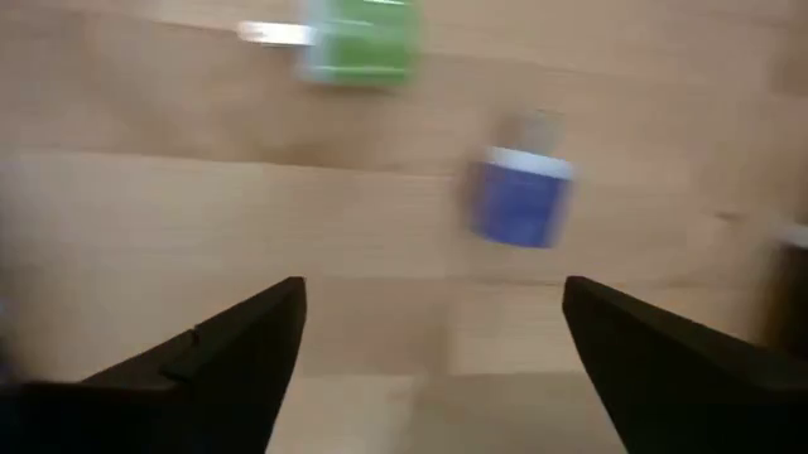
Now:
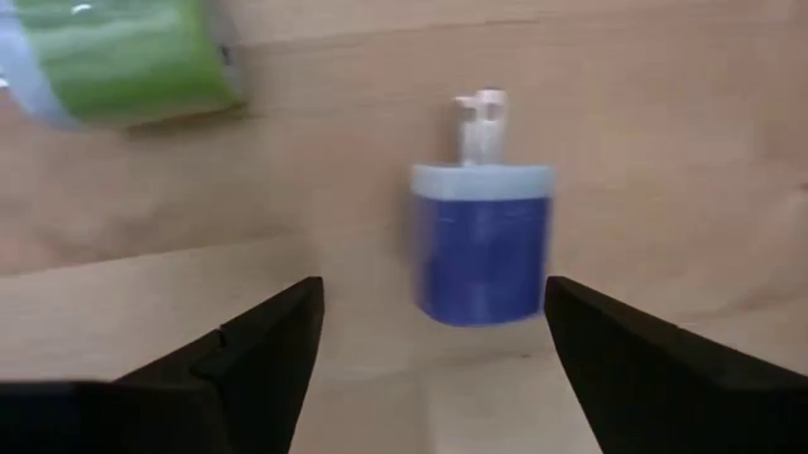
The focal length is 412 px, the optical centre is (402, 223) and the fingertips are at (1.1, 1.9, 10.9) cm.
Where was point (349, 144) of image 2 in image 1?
[444, 123]
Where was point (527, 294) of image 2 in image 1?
[539, 233]
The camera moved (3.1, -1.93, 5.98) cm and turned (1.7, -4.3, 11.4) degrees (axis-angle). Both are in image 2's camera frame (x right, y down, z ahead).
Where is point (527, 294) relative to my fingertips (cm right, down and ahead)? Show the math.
Same point in image 1: (539, 233)
Lens distortion: small
Corrected for the turn = (539, 233) rotated by (-1.7, 4.3, -11.4) degrees = (575, 214)
Shift in y = 214 - 294 = -80 px
Pixels from centre = 214 - 223 = -9 px
Depth = (focal length · move down - pixels from centre · move ahead) / shift = (412 · (-1.93) - (-9) · 5.98) / (-80) = (-795.16 - (-53.82)) / (-80) = -741.34 / (-80) = 9.3 cm
Right of the camera = (x - centre x) · depth / focal length = (527 - 402) · 9.3 / 412 = 2.8 cm
Down from the camera = (y - centre y) · depth / focal length = (294 - 223) · 9.3 / 412 = 1.6 cm
Offset = (right, down, depth) - fingertips = (2.8, 1.6, 9.3) - (1.1, 1.9, 10.9) = (1.7, -0.3, -1.6) cm
Between the fingers? yes
